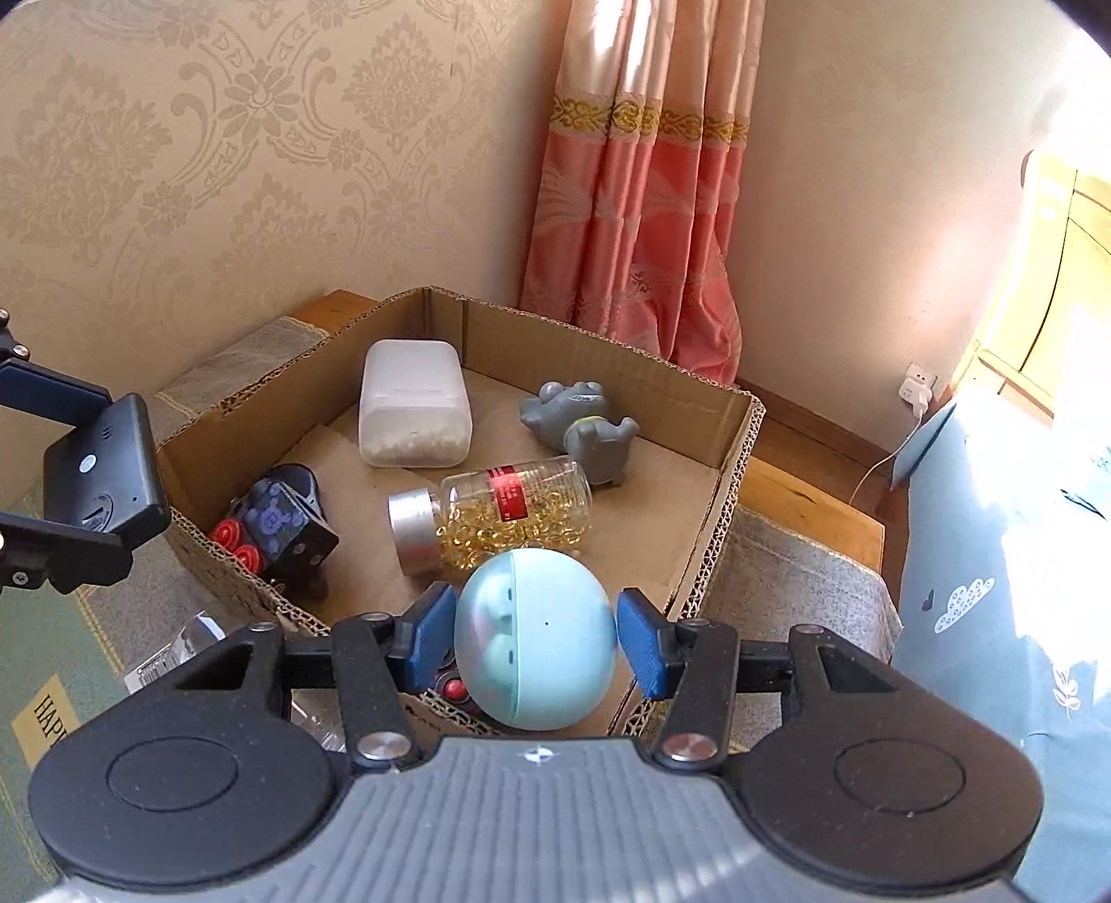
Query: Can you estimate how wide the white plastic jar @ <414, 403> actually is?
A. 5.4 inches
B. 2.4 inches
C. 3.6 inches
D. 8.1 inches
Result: B. 2.4 inches
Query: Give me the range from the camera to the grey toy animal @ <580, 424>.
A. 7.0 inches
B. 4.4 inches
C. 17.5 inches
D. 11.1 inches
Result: D. 11.1 inches
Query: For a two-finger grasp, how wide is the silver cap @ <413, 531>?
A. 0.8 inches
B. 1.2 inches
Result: A. 0.8 inches
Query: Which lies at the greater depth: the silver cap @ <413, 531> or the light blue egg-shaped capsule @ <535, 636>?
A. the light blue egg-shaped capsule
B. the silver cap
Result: B. the silver cap
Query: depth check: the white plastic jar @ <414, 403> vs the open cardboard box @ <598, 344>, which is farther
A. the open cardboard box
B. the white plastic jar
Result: A. the open cardboard box
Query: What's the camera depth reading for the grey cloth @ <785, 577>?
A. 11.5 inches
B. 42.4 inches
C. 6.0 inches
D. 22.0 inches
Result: A. 11.5 inches
